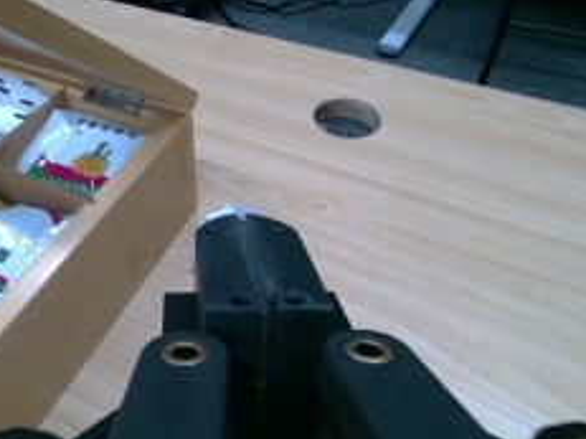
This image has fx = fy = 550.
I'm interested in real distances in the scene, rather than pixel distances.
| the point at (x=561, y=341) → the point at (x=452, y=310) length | 54 millimeters |
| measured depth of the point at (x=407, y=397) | 66 millimeters |
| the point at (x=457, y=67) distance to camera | 1729 millimeters |
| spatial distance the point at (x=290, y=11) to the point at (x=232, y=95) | 1587 millimeters |
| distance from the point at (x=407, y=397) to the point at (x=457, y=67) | 1788 millimeters |
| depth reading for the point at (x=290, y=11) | 1902 millimeters |
